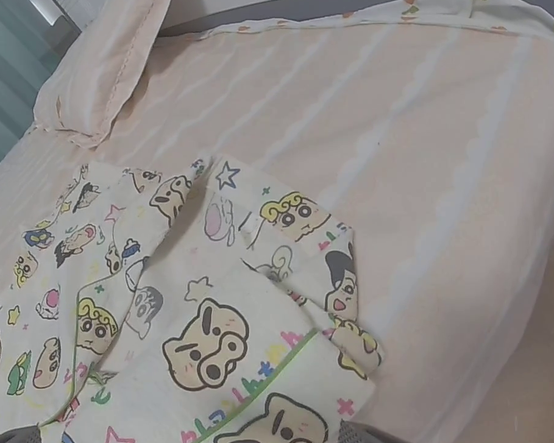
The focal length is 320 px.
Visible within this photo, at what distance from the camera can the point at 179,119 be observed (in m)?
0.41

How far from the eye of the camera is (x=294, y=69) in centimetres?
38.9

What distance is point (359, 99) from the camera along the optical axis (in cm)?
30.5

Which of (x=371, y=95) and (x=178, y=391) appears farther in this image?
(x=371, y=95)

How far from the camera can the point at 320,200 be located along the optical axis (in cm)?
24.3

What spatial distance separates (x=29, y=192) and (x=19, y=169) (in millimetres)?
275

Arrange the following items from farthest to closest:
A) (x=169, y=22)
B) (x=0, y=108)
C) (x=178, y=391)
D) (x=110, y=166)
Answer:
(x=0, y=108) → (x=169, y=22) → (x=110, y=166) → (x=178, y=391)

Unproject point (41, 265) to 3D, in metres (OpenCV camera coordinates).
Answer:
(-0.271, 0.045, 0.297)

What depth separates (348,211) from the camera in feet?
0.75

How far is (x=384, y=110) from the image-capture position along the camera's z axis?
28.3 cm

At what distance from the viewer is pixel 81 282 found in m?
0.26

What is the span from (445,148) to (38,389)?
37.4cm

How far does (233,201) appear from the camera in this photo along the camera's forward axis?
0.844 feet

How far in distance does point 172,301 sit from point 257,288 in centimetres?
8.0

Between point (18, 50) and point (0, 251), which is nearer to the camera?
point (0, 251)

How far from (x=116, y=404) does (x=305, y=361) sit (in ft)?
0.36

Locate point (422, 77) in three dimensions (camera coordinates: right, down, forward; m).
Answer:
(0.142, -0.137, 0.294)

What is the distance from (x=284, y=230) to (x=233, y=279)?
0.06 meters

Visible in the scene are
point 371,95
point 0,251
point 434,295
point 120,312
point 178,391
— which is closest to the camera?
point 178,391

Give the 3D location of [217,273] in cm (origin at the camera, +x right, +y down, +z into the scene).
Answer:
(-4.3, 3.8, 22.8)

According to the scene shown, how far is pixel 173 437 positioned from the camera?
0.424ft

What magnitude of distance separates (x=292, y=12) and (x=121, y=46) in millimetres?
311

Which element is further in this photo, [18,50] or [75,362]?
[18,50]
